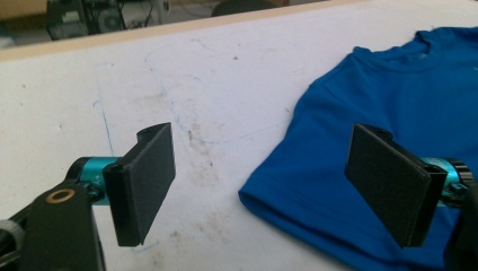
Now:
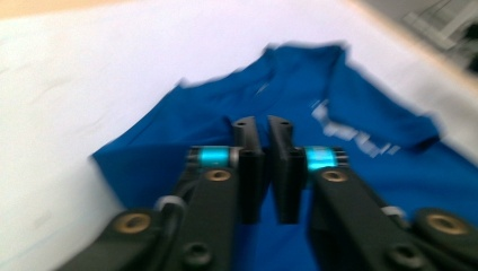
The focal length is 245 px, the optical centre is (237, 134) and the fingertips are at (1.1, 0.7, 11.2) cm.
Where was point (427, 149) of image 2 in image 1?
out of view
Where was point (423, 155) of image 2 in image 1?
out of view
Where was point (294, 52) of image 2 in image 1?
[450, 32]
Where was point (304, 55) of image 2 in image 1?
[459, 35]
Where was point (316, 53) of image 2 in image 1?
[472, 32]
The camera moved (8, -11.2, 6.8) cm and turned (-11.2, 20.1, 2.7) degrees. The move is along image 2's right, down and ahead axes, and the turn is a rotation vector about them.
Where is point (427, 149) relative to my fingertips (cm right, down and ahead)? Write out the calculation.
Same point in image 1: out of view, so can't triangulate
Depth by eye ≈ 26.0 cm
Right of the camera ≈ 20.4 cm
Down from the camera ≈ 1.6 cm
Offset = (right, down, depth) − fingertips = (20.4, 1.6, 26.0) − (1.1, 0.7, 11.2) = (19.3, 0.9, 14.8) cm
Between the fingers? no
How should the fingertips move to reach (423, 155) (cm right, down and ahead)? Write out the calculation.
Same point in image 1: out of view, so can't triangulate
Depth by eye ≈ 25.6 cm
Right of the camera ≈ 19.6 cm
Down from the camera ≈ 2.2 cm
Offset = (right, down, depth) − fingertips = (19.6, 2.2, 25.6) − (1.1, 0.7, 11.2) = (18.5, 1.5, 14.4) cm
Between the fingers? no
